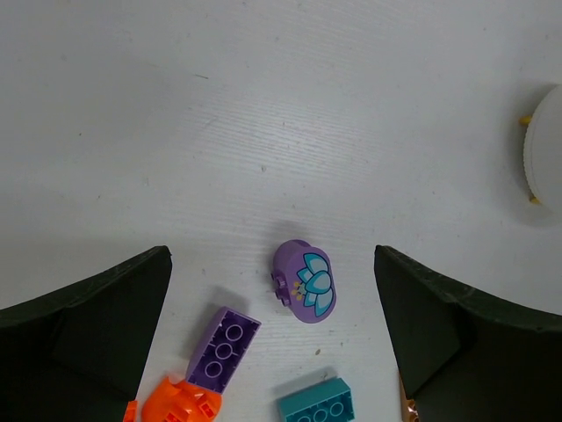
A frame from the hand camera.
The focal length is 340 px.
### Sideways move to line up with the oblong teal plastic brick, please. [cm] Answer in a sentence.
The left/right gap between the gripper fingers and the oblong teal plastic brick measures 4.3 cm right.

